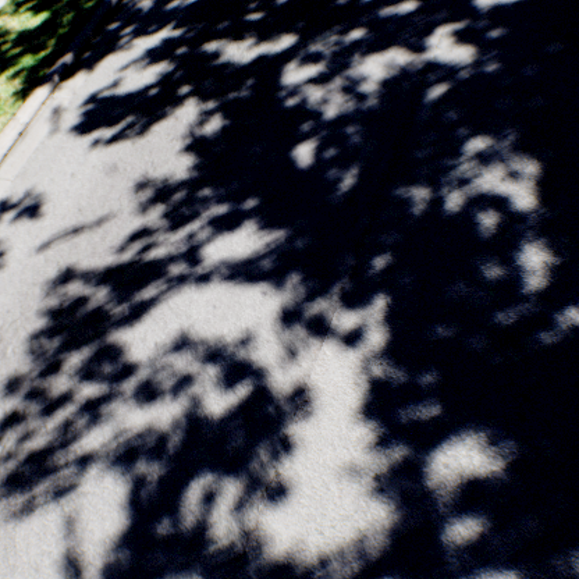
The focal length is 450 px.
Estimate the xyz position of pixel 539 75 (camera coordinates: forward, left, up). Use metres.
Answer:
(4.20, -2.20, 1.92)

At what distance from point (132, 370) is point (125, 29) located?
186 inches

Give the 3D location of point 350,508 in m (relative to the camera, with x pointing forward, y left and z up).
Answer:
(3.01, -0.37, -1.40)

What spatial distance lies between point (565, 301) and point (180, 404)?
2874mm

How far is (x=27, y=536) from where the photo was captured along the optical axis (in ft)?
10.5

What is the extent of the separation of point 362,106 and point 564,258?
7.20ft

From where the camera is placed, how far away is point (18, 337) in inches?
153

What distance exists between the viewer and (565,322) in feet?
10.8

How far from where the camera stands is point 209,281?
383cm

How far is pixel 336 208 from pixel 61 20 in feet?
16.7

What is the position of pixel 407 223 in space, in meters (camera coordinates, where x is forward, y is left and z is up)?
(3.79, -0.94, 0.55)

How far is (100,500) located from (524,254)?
11.9 ft

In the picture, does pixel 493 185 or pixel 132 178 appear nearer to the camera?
pixel 493 185

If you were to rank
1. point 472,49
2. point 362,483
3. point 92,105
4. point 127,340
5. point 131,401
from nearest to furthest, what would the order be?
point 362,483
point 131,401
point 127,340
point 472,49
point 92,105

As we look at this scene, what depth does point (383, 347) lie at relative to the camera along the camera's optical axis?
3401mm

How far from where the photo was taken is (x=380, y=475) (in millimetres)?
3068

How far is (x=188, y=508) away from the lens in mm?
3128

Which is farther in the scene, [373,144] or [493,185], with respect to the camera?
[373,144]

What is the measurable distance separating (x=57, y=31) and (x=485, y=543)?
726 cm

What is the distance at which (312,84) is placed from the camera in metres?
4.61

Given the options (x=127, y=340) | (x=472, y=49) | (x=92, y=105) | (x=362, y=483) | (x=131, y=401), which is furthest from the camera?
(x=92, y=105)

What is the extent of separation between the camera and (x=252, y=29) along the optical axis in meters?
5.14
